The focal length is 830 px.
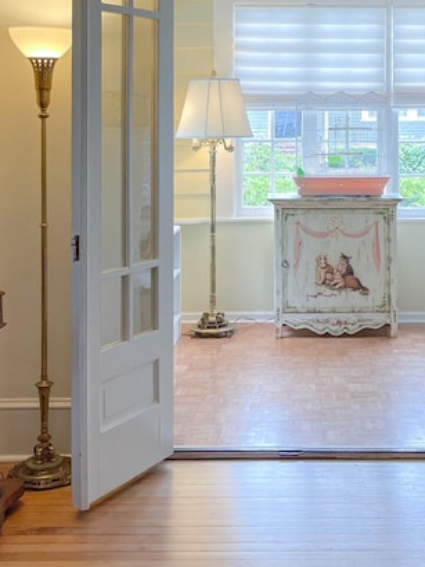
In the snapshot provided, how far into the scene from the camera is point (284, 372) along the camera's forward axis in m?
5.11

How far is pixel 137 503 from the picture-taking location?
3.38m

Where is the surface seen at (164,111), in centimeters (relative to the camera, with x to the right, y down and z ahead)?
(-21, -73, 349)

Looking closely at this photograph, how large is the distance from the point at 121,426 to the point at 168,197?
0.94 m

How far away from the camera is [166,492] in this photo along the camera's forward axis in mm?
3466

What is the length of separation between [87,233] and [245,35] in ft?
12.0

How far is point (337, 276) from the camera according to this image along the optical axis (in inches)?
234

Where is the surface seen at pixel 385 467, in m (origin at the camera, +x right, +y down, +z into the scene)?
(0.74, 0.78, 3.61)

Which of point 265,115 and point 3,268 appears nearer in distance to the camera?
point 3,268

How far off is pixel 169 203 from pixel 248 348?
2.37m

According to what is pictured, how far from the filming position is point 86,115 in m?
3.13

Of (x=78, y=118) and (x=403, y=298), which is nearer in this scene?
(x=78, y=118)

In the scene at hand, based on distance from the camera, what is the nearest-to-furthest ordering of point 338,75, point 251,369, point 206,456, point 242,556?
point 242,556
point 206,456
point 251,369
point 338,75

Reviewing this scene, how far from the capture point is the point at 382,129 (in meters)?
6.37

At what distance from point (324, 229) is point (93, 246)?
2.93 metres

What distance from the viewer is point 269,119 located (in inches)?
255

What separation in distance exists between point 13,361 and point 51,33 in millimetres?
1449

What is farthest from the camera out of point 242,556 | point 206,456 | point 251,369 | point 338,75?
point 338,75

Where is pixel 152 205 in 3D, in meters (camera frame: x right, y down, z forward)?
(-0.25, -0.33, 3.51)

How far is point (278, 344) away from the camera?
5841mm

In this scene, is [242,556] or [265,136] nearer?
[242,556]

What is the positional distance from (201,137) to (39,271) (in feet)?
8.11

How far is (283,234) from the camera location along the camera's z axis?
5899 mm
